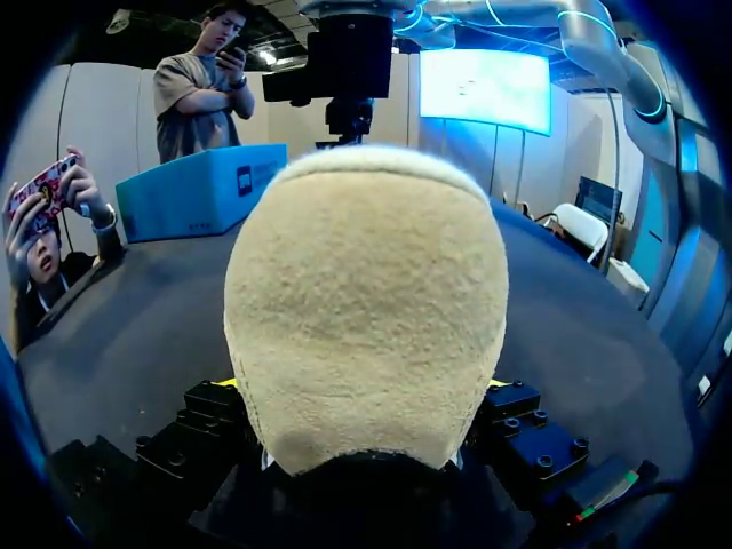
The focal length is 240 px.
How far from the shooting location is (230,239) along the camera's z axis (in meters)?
0.321

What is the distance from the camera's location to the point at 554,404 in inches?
4.10

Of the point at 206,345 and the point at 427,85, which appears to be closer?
the point at 206,345

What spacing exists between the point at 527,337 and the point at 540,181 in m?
2.366

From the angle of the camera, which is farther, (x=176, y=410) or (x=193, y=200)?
(x=193, y=200)

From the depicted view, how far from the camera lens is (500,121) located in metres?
1.251

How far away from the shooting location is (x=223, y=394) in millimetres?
65

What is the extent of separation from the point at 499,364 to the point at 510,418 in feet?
0.307

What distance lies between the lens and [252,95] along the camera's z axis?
750mm

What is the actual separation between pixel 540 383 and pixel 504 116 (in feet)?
6.107

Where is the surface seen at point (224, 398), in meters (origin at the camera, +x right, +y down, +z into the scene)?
(-0.045, 0.039, 0.062)

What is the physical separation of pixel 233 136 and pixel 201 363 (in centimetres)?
100.5

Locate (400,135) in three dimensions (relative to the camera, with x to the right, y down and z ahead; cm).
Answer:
(34.1, -133.7, 193.7)

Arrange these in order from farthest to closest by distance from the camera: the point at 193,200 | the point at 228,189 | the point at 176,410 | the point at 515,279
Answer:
the point at 228,189 > the point at 193,200 > the point at 515,279 > the point at 176,410

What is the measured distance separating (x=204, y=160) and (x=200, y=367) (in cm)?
30.5

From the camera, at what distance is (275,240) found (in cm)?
4.7

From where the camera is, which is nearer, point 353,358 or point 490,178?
point 353,358

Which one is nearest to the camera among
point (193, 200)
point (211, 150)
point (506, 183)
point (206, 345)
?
point (206, 345)

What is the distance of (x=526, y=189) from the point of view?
5.784ft

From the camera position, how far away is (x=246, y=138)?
2018 mm

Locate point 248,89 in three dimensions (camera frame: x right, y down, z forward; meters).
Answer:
(-0.496, -0.819, 0.710)

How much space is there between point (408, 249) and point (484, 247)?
0.018 m

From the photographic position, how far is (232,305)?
0.052 metres
